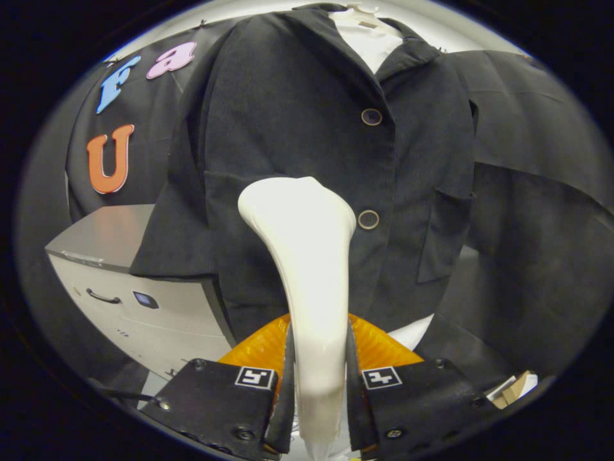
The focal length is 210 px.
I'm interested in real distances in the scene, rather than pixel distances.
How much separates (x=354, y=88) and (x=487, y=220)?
795mm

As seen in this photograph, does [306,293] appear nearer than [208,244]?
Yes

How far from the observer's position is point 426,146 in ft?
0.638

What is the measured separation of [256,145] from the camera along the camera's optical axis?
176 mm

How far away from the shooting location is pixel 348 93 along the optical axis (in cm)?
15.8

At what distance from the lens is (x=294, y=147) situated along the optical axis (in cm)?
17.8

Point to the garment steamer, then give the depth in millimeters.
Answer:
(308,274), 117 millimeters

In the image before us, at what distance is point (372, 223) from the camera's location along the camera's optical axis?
204 mm

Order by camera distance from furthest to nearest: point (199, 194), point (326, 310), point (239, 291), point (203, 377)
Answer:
point (199, 194), point (239, 291), point (326, 310), point (203, 377)

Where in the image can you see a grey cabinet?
[125, 282]

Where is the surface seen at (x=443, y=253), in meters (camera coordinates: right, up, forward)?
(0.187, -0.035, 0.243)

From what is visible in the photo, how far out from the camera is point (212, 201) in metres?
0.186

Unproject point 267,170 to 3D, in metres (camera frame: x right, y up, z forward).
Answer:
(-0.037, 0.063, 0.183)

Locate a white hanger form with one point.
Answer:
(366, 36)

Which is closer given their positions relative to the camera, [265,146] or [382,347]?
[382,347]

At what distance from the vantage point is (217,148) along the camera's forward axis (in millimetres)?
174

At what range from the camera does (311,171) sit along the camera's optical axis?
0.186 meters

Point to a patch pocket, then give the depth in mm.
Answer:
(442, 237), 234 mm

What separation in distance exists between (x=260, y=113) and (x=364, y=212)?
0.489 feet

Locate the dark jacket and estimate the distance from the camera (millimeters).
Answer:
[304,127], 173 millimeters

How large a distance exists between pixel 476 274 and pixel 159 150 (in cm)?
130.9

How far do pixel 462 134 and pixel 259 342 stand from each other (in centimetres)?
33.8
